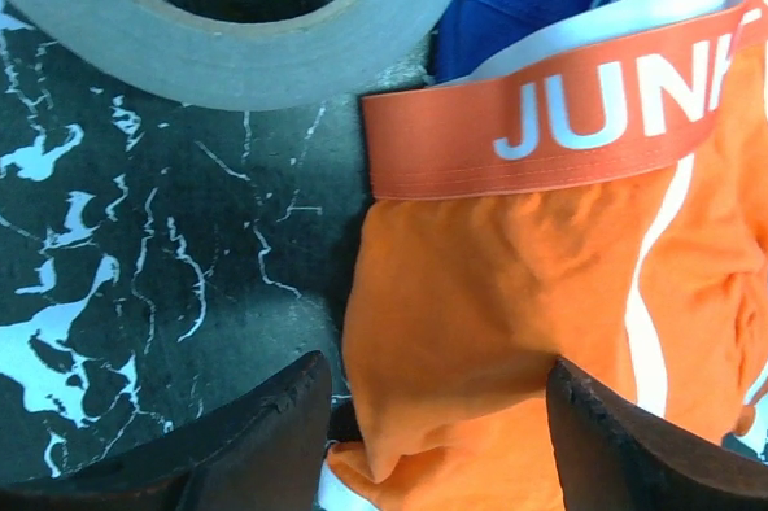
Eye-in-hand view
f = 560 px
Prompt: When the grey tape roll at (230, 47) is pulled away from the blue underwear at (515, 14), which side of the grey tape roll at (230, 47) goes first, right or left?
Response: Left.

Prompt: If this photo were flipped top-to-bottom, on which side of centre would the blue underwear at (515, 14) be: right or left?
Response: Right.

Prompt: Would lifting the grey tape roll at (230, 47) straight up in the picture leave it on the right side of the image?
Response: No.

